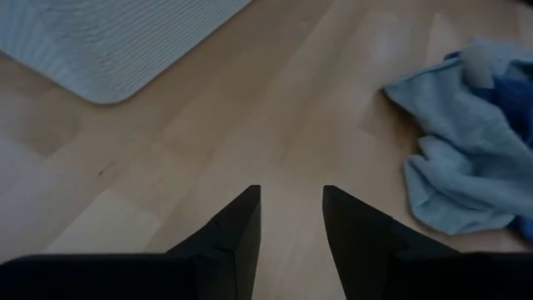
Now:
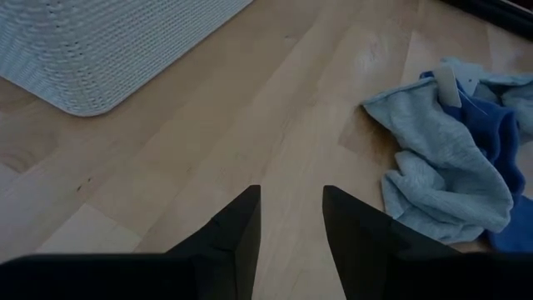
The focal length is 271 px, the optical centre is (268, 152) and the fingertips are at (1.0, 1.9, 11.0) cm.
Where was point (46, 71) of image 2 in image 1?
[66, 57]
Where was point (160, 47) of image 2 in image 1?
[178, 32]
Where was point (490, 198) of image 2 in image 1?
[524, 183]
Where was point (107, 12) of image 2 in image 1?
out of view
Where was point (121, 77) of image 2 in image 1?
[139, 64]
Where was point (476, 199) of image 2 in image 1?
[508, 184]
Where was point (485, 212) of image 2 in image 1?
[518, 197]
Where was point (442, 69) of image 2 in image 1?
[469, 50]
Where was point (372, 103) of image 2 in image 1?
[394, 87]
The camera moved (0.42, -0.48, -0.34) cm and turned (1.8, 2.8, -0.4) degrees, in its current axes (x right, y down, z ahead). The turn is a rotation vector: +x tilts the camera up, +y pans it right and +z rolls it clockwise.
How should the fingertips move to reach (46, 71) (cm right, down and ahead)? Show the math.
Same point in image 1: (66, 57)
Lens distortion: small
Corrected for the turn = (66, 57) rotated by (-1.8, -2.8, 0.4) degrees = (48, 62)
Shift in y = 62 − 71 = -9 px, too small to triangulate
Depth ≈ 16.4 cm
Right of the camera ≈ -13.7 cm
Down from the camera ≈ -5.0 cm
Offset = (right, down, depth) − fingertips = (-13.7, -5.0, 16.4) − (1.0, 1.9, 11.0) = (-14.7, -6.9, 5.4) cm
Would the fingertips close on that exact spot? no
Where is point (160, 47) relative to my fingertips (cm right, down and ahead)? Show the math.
Same point in image 1: (178, 32)
Lens distortion: small
Corrected for the turn = (178, 32) rotated by (-1.8, -2.8, 0.4) degrees = (165, 39)
Shift in y = 39 − 47 = -8 px, too small to triangulate
Depth ≈ 21.6 cm
Right of the camera ≈ -8.7 cm
Down from the camera ≈ -8.5 cm
Offset = (right, down, depth) − fingertips = (-8.7, -8.5, 21.6) − (1.0, 1.9, 11.0) = (-9.7, -10.4, 10.6) cm
Would the fingertips close on that exact spot? no
